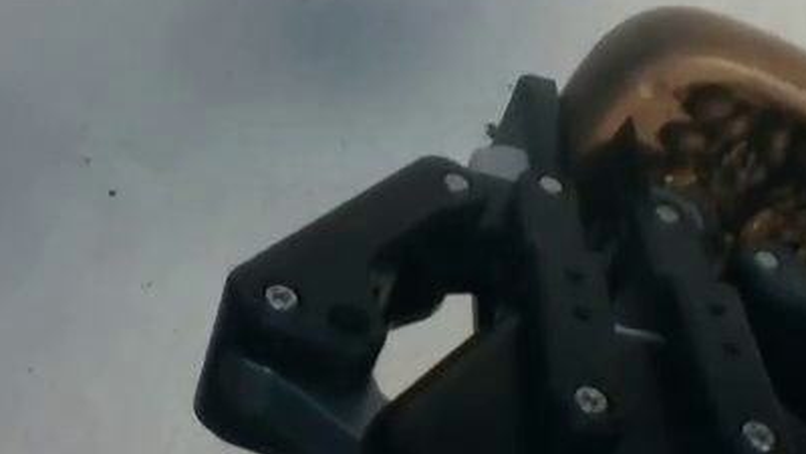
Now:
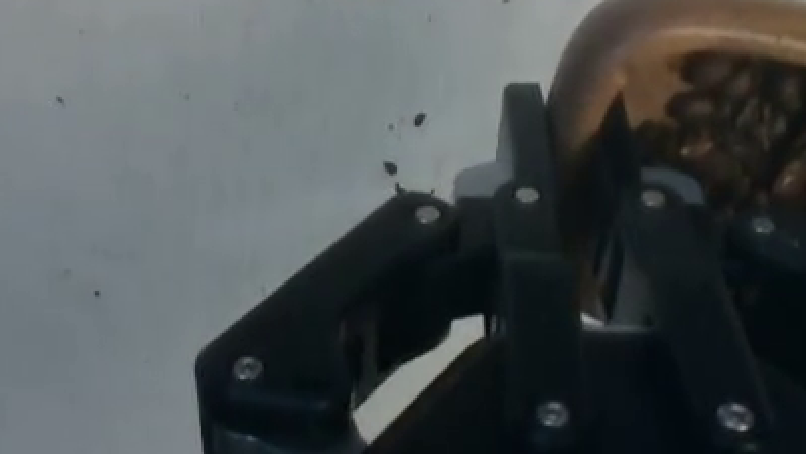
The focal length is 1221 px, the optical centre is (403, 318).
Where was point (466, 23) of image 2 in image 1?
out of view
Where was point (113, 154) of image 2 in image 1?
[193, 37]
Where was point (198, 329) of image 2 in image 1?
[217, 259]
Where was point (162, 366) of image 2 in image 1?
[160, 291]
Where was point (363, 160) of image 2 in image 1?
[468, 114]
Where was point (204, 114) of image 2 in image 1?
[315, 18]
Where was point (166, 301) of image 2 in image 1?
[191, 220]
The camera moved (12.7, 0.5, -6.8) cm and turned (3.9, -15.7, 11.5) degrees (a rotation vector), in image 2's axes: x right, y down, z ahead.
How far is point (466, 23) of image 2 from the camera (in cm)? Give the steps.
Match in image 1: out of view, so can't triangulate
Depth by eye: about 41.4 cm
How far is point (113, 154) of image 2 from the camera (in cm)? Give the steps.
Match in image 1: (193, 37)
Lens distortion: small
Corrected for the turn = (193, 37) rotated by (-3.9, 15.7, -11.5) degrees = (486, 140)
Parallax in x = 486 - 113 = 373 px
Pixels from centre = 486 - 403 = 83 px
Depth = (focal length * move right - pixels from centre * move ahead) / parallax = (1221 * 12.7 - 83 * (-6.8)) / 373 = (15506.7 - (-564.4)) / 373 = 16071.1 / 373 = 43.1 cm
